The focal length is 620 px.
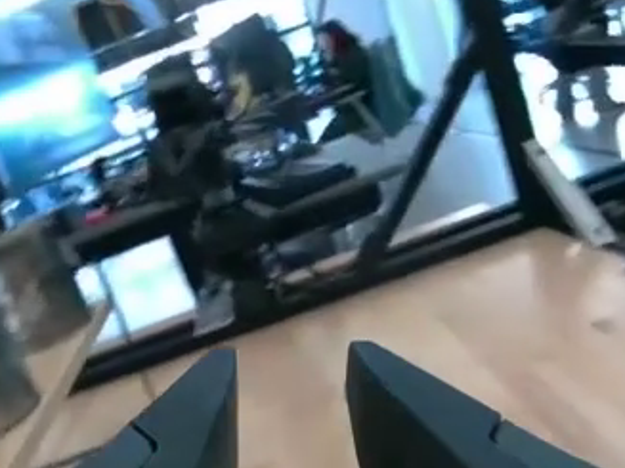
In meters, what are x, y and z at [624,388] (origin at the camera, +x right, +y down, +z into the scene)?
(0.210, 0.106, 0.448)

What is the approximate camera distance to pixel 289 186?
1.077 metres

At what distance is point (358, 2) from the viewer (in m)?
4.654

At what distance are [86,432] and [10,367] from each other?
13.00 inches

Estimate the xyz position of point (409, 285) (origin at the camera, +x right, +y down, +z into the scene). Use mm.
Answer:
(110, 61, 740)

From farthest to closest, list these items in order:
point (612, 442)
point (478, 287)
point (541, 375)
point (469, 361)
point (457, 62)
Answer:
point (457, 62) → point (478, 287) → point (469, 361) → point (541, 375) → point (612, 442)

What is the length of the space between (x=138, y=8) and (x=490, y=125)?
4039 millimetres

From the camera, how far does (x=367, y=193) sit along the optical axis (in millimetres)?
1083

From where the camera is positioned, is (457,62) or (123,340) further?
(123,340)

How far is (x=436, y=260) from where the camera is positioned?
2.566ft

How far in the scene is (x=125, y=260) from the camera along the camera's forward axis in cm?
109.4

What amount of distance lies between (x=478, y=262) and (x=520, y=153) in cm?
13.8

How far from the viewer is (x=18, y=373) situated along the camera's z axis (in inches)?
13.48

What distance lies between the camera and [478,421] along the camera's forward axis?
7.6 cm

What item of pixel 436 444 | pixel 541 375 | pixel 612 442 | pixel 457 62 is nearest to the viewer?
pixel 436 444

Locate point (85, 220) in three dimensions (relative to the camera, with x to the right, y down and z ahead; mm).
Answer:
(-424, -25, 1110)

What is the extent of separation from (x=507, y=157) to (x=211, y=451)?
75.0cm

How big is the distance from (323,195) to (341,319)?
1.284 feet

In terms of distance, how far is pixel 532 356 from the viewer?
520 millimetres

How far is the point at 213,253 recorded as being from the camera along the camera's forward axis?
2.453ft

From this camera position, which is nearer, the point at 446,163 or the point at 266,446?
the point at 266,446

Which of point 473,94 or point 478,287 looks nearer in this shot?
point 478,287

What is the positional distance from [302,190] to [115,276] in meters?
0.373
